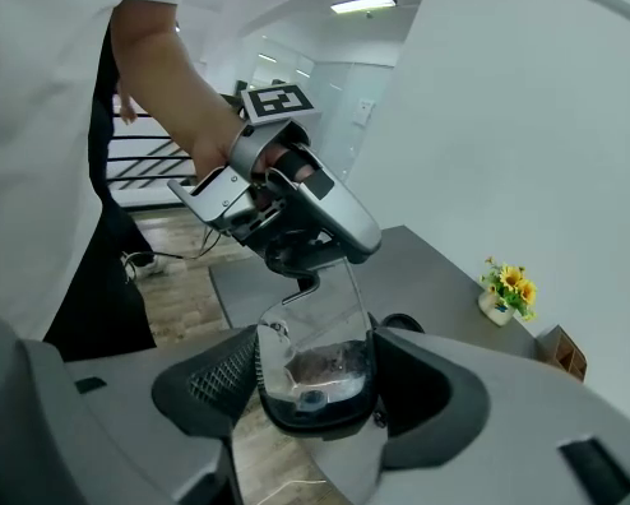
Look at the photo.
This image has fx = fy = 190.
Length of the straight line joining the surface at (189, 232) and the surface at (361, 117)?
About 3030 millimeters apart.
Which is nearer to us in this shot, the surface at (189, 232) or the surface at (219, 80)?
The surface at (189, 232) is in front.
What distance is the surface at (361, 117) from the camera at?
Depth: 2698 millimeters.
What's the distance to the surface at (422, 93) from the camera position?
About 607 millimeters.
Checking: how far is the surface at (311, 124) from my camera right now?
Maybe 157 millimeters.
